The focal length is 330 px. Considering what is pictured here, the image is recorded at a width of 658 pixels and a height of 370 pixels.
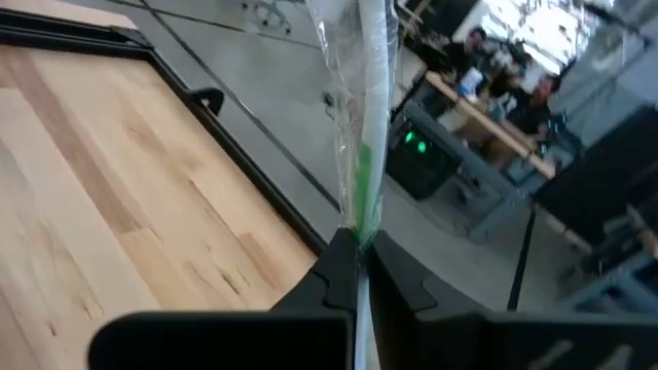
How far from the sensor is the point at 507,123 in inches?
112.18

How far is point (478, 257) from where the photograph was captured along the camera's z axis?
275.2cm

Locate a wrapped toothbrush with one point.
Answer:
(360, 123)

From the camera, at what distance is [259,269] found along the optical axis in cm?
43.7

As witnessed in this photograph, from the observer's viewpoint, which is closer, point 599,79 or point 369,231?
point 369,231

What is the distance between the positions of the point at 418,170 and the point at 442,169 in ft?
0.65

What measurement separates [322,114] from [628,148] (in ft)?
11.25

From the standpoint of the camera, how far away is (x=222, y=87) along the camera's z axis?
258.1 centimetres

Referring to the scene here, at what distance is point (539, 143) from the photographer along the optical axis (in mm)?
2837

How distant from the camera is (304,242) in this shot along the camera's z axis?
0.52 metres

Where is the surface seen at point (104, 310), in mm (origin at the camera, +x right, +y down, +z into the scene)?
(-210, 117, 310)

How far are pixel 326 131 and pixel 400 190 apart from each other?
0.84 meters

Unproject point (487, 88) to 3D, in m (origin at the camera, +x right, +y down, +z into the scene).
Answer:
(1.398, -0.856, 2.921)

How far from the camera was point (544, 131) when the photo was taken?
9.374 ft

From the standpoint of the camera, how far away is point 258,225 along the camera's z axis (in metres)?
0.49

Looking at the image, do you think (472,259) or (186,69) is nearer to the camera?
(186,69)

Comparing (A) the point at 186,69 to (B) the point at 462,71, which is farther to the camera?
(B) the point at 462,71

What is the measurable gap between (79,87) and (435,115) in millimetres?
2991
